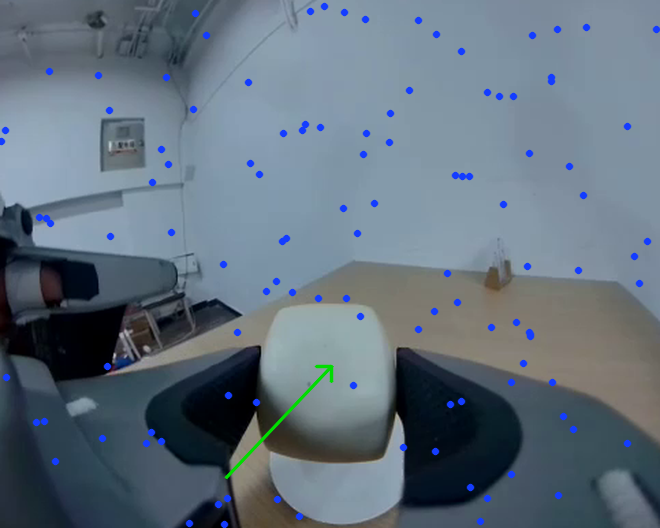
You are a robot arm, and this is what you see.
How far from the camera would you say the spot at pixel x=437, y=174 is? 23.7 in
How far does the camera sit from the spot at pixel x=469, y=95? 17.7 in
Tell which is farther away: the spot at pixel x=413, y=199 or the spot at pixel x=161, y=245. The spot at pixel x=161, y=245
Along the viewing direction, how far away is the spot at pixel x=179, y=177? 67.7 in
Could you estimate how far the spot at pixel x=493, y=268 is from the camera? 19.0 in
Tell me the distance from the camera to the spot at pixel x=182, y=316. 71.5 in
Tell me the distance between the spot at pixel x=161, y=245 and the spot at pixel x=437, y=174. 91.1 in
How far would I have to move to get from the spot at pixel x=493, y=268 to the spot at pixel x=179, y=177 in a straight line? 97.9 in
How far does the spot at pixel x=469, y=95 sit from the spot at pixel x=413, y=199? 15.6 in
